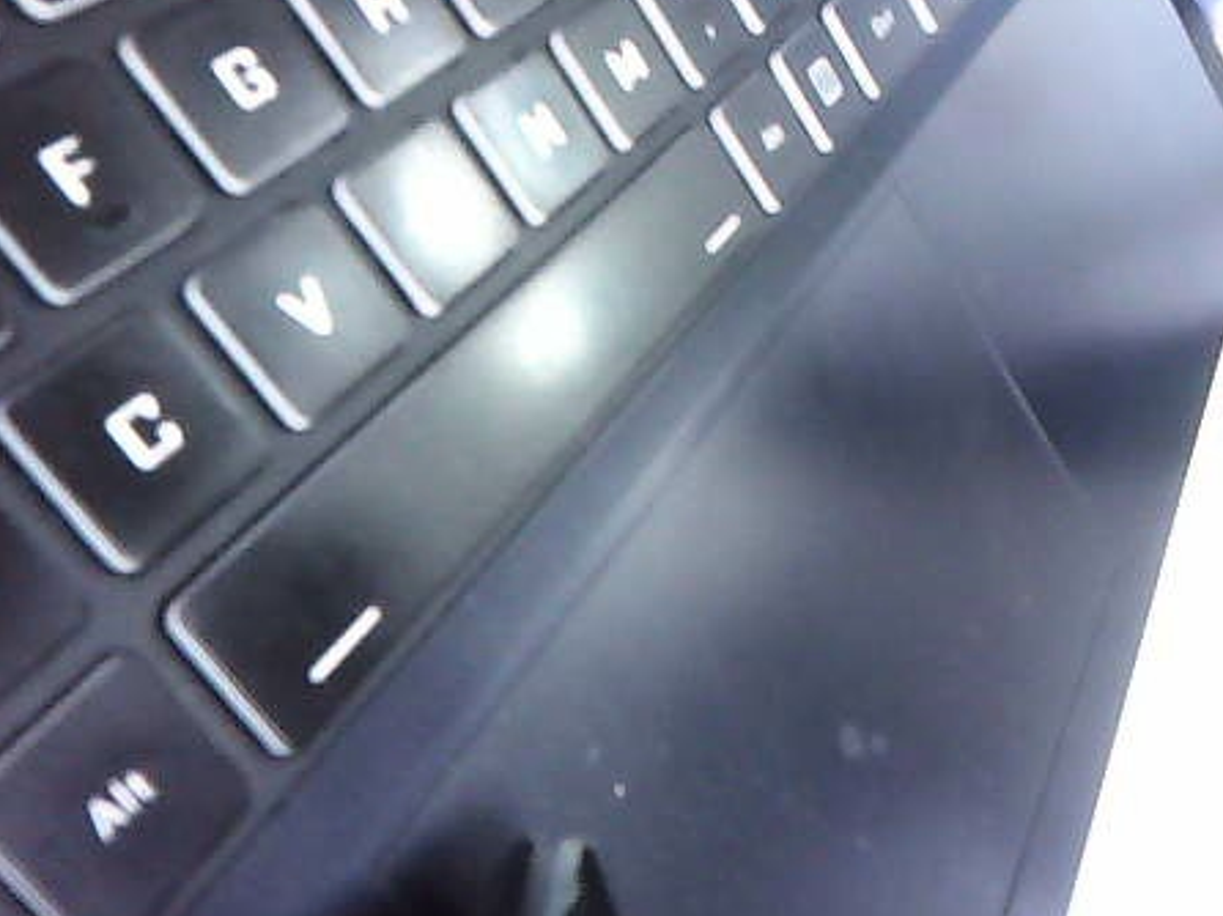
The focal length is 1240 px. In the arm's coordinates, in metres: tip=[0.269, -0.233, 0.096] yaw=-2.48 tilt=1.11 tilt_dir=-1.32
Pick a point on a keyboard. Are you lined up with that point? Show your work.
Keyboard: at (297, 86)
Spot straight below the gripper: (480, 862)
Error right in the picture ≈ -0.029 m
Error up in the picture ≈ 0.062 m
Picture right, in the arm's axes = (cos(yaw), sin(yaw)) = (cos(-2.48), sin(-2.48)) = (-0.789, -0.614)
Picture up, in the arm's axes = (-sin(yaw), cos(yaw)) = (0.614, -0.789)
Move = error right * picture right + error up * picture up = -0.029 * (-0.789, -0.614) + 0.062 * (0.614, -0.789) = (0.061, -0.031) m
New position = tip + move = (0.269, -0.233) + (0.061, -0.031) = (0.330, -0.264) m
Length of the move = sqrt(0.061^2 + (-0.031)^2) = 0.068 m
Lined up (within 0.02 m)? 0.068 >= 0.02, so no
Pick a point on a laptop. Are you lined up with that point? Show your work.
Laptop: at (516, 245)
Spot straight below the gripper: (480, 862)
Error right in the picture ≈ -0.004 m
Error up in the picture ≈ 0.057 m
Picture right, in the arm's axes = (cos(yaw), sin(yaw)) = (cos(-2.48), sin(-2.48)) = (-0.789, -0.614)
Picture up, in the arm's axes = (-sin(yaw), cos(yaw)) = (0.614, -0.789)
Move = error right * picture right + error up * picture up = -0.004 * (-0.789, -0.614) + 0.057 * (0.614, -0.789) = (0.038, -0.043) m
New position = tip + move = (0.269, -0.233) + (0.038, -0.043) = (0.307, -0.276) m
Length of the move = sqrt(0.038^2 + (-0.043)^2) = 0.057 m
Lined up (within 0.02 m)? 0.057 >= 0.02, so no
